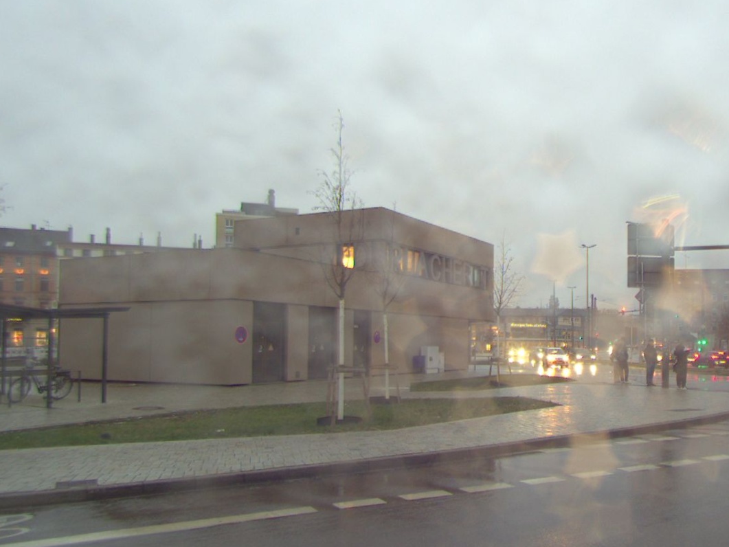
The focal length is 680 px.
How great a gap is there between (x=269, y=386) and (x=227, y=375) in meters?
2.14

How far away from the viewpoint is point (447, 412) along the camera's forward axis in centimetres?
1445

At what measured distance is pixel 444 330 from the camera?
36870 millimetres

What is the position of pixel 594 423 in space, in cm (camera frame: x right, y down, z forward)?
(377, 236, 1060)

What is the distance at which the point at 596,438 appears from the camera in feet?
31.4

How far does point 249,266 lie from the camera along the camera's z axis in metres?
24.8

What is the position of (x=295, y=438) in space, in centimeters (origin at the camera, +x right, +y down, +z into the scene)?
(-101, 239, 1041)

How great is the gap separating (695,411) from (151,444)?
32.1ft

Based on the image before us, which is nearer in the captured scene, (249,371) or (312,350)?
(249,371)

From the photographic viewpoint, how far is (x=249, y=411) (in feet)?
55.5

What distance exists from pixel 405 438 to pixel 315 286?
18.2 metres

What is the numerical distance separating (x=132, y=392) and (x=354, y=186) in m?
10.8

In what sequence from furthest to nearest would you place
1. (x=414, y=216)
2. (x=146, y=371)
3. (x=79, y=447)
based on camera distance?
(x=414, y=216), (x=146, y=371), (x=79, y=447)

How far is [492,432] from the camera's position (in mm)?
9986

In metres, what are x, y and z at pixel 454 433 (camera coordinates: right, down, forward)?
(1.37, 2.35, 10.19)

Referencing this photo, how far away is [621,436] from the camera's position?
32.1 feet

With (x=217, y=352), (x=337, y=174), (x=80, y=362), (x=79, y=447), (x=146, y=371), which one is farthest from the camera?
(x=80, y=362)

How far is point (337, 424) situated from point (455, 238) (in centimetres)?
2719

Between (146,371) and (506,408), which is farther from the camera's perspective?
(146,371)

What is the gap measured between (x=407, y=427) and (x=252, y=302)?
14.1 m

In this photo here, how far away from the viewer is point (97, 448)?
9.94 meters

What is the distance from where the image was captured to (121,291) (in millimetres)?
27064

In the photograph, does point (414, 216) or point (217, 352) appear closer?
point (217, 352)
